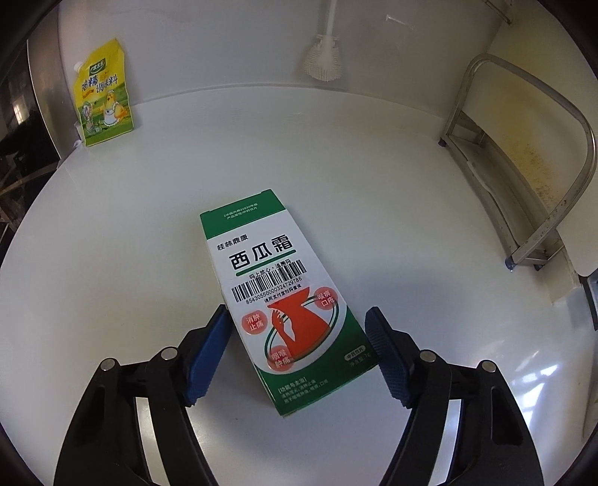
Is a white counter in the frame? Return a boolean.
True
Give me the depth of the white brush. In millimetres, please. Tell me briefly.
The camera depth at the white brush is 207 mm.
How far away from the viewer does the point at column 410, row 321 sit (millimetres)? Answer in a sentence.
Along the camera's viewing axis, the point at column 410, row 321 is 127 mm out.
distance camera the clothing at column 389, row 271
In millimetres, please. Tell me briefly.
No clothing in view, so I can't say.
